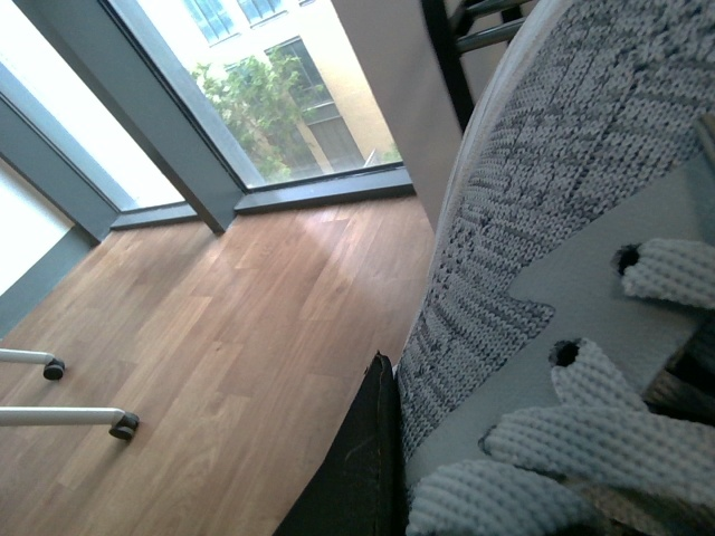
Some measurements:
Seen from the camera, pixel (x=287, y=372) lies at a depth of 89.8 cm.
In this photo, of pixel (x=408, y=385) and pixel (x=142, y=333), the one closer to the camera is pixel (x=408, y=385).
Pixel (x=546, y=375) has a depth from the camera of 6.1 cm.
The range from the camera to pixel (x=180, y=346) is 113.3 cm.
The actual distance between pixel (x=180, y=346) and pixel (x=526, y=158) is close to 117.7 cm.
